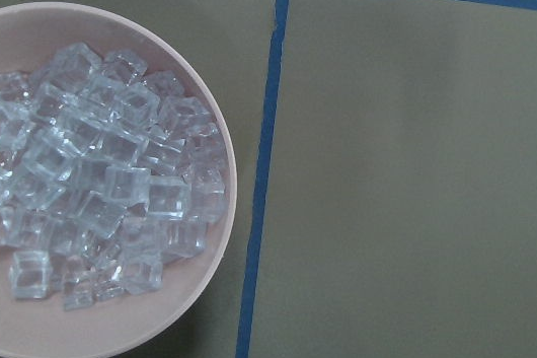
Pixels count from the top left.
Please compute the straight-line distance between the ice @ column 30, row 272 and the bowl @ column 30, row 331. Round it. 4 cm
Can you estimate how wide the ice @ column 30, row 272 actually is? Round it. 3 cm
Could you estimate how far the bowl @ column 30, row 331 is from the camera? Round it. 29 cm
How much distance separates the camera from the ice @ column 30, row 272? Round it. 31 cm
